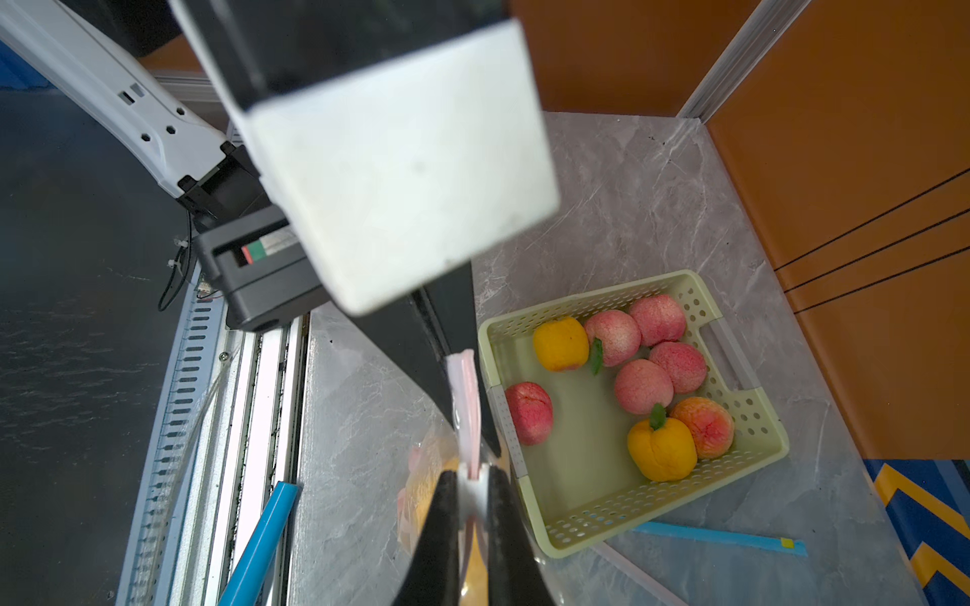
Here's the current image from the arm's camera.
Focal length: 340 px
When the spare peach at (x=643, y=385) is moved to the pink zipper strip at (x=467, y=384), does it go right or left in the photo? left
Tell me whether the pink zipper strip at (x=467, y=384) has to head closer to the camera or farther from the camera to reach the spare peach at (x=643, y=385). farther
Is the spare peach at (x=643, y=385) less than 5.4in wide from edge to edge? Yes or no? yes
